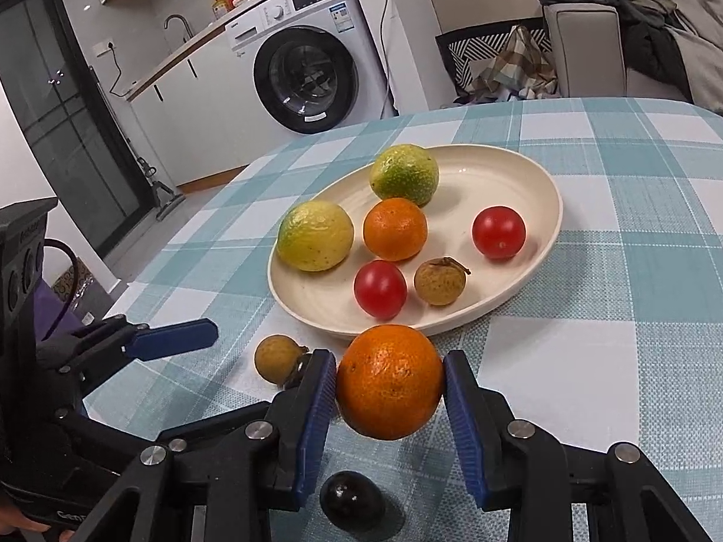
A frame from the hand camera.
Look at the washing machine located at [300, 87]: is the small tan round fruit located at [437, 279] to its left or its right in the photo? right
Going from the small tan round fruit located at [437, 279] to the orange located at [388, 391], what are the camera-frame left/right, up/down and forward/back distances? Give it in inches. Use signs: + is left and down and forward. +1.0, +1.3, -2.9
Is the cream plate located at [477, 175] positioned on the right or on the left of the washing machine located at [300, 87], as seen in the image? right
